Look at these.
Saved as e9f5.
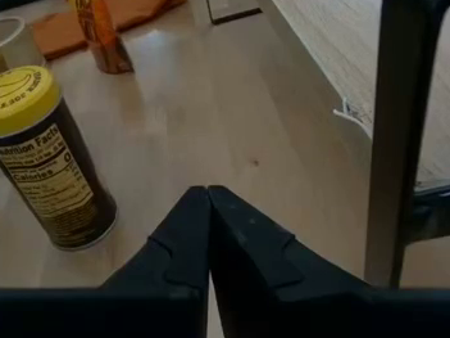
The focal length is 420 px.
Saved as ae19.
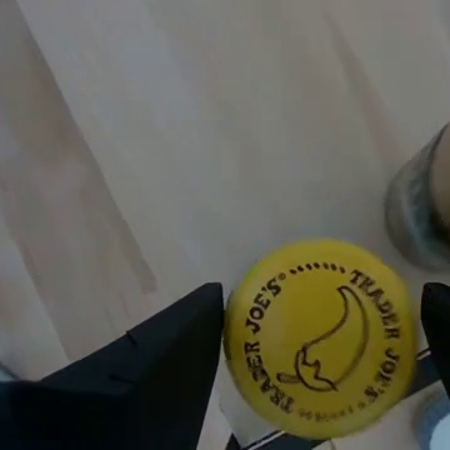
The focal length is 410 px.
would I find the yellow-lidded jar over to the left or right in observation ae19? right
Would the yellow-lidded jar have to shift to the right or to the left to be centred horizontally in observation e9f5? right
